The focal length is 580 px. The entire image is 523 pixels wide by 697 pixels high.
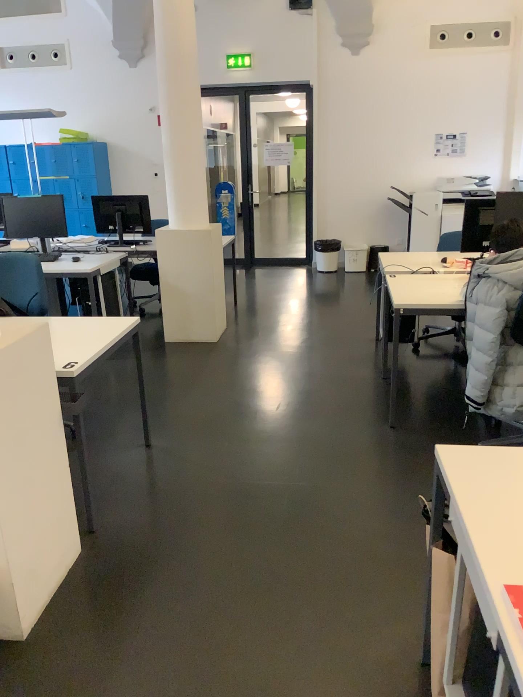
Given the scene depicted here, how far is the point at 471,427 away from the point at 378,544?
1.19 meters

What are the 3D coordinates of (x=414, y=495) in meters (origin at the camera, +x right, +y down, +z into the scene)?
(0.71, 0.71, 2.67)

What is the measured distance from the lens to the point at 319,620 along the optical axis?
1.93 metres

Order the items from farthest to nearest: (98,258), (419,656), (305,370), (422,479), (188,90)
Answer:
1. (98,258)
2. (188,90)
3. (305,370)
4. (422,479)
5. (419,656)

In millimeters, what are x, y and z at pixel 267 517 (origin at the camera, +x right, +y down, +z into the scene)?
(28, 763, 2506)

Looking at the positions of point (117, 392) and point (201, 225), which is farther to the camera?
point (201, 225)

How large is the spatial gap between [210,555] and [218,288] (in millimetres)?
2956

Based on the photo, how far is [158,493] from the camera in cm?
270

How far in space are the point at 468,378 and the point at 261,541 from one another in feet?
4.26

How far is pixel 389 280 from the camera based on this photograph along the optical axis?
3.60m

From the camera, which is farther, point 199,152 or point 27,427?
point 199,152

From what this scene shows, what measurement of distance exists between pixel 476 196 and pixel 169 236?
7.86ft

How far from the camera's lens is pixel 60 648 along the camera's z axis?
6.12ft

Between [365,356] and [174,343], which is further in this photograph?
[174,343]

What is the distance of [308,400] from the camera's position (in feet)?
12.2

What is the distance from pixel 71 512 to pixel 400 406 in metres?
1.88

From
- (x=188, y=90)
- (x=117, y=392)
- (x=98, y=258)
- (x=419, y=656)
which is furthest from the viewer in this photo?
(x=98, y=258)

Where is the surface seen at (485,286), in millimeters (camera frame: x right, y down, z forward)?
(1062, -260, 2744)

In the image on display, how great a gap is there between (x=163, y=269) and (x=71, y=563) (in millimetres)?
3036

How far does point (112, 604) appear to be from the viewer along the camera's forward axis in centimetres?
203

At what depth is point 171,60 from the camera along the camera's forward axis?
440cm

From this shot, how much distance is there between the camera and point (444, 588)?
60.0 inches

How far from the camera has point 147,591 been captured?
2.09 metres
